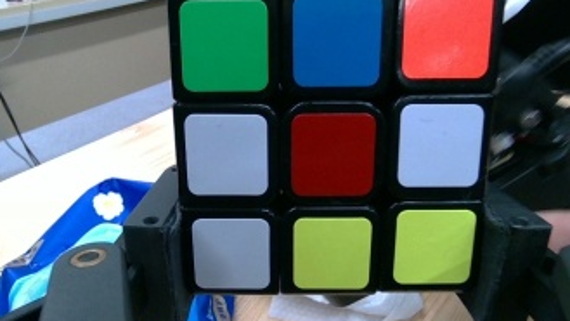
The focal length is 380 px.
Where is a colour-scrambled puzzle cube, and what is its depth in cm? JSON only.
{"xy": [335, 73], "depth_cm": 7.3}
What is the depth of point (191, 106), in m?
0.075
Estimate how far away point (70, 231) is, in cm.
25.3
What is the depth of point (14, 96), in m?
1.286
